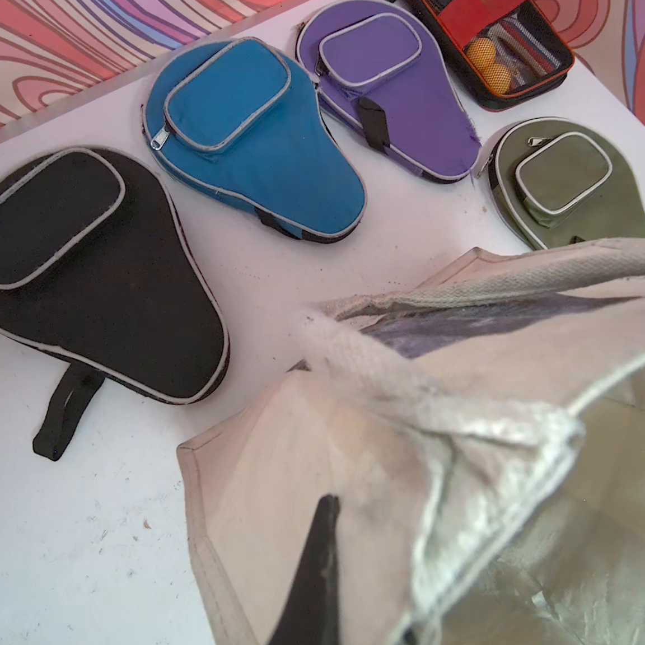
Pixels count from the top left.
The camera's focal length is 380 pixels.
Rotating the image by a full turn, which half holds the black cover at (117, 308), right or left?
A. right
B. left
B.

Suppose the black cover at (117, 308) moved straight down the image without any sideways drift. Would it end up in the left half of the frame?
A. yes
B. no
A.

